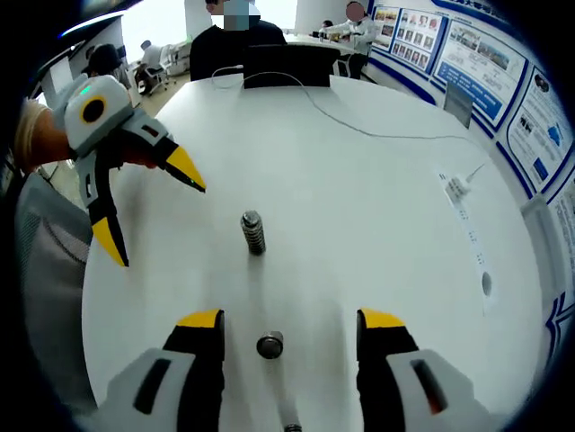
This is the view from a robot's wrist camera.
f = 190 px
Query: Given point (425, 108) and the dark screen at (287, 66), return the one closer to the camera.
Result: the dark screen at (287, 66)
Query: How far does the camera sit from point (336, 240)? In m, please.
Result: approx. 0.187 m
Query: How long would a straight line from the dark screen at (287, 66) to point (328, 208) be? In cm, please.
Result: approx. 39.1 cm
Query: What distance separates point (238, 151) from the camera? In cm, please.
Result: approx. 24.3 cm
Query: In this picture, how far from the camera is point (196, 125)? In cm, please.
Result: approx. 27.9 cm
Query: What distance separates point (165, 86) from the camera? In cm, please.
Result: approx. 220.8 cm
